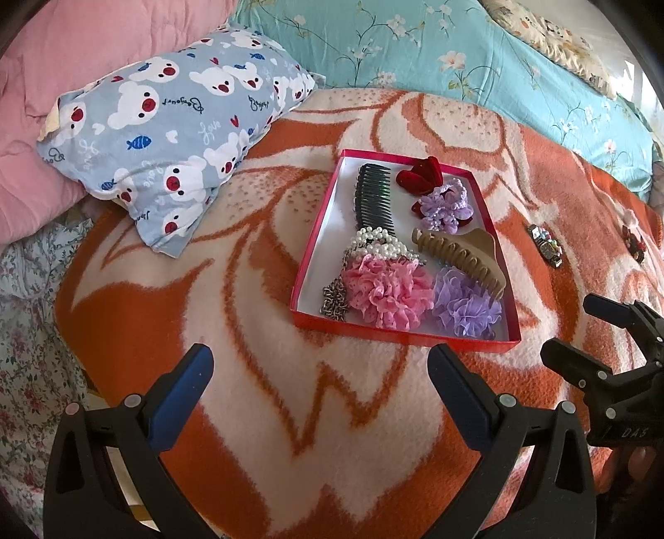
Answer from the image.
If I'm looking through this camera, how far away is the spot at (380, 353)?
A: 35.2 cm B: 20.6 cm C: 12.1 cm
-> B
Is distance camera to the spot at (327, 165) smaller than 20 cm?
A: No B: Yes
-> A
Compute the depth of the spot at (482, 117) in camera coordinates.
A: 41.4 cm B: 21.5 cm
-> A
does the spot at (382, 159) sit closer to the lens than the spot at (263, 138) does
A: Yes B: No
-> A
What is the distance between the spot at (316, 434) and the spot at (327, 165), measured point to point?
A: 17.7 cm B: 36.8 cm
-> B
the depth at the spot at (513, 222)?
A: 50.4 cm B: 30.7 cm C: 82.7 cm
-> B
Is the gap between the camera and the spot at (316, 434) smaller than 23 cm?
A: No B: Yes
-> B
